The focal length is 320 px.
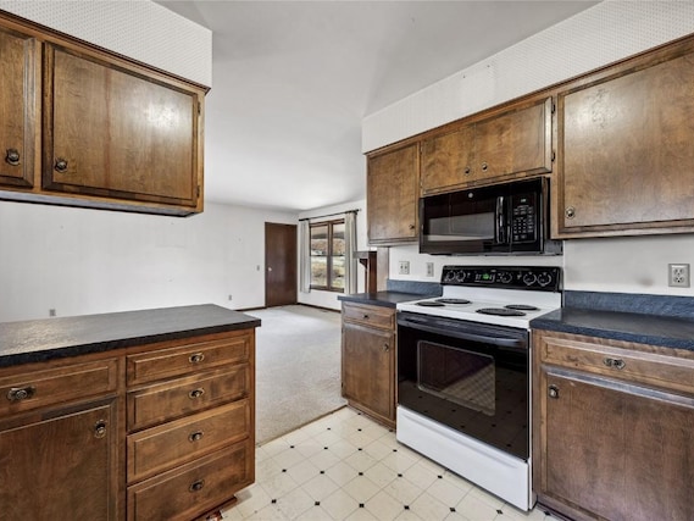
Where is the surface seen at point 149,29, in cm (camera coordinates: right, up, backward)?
(-98, 114, -156)

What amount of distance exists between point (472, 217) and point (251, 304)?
5.80 metres

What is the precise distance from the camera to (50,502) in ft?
3.60

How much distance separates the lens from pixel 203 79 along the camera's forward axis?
1.72 m

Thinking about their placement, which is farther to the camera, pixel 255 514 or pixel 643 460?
pixel 255 514

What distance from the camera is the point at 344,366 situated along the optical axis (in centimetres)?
260

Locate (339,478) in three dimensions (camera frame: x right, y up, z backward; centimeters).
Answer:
(-4, -123, -180)

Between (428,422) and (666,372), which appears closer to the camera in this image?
(666,372)

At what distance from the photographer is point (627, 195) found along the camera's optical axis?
1558 millimetres

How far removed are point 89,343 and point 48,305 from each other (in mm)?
4645

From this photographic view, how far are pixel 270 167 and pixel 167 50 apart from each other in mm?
2504

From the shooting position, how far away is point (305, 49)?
1845 millimetres

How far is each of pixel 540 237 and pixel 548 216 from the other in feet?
0.43

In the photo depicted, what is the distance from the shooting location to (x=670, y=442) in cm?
124

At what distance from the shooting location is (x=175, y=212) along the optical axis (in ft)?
5.82

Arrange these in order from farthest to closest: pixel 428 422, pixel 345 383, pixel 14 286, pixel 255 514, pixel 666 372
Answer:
pixel 14 286 → pixel 345 383 → pixel 428 422 → pixel 255 514 → pixel 666 372

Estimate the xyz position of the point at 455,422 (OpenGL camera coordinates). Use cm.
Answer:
(62, -93, -184)

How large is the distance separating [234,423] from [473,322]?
133cm

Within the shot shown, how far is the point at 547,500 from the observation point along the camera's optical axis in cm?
156

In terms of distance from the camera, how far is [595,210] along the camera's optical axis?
1.65 meters

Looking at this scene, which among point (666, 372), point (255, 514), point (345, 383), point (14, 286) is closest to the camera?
point (666, 372)

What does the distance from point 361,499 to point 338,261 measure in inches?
216

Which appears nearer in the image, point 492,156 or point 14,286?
point 492,156
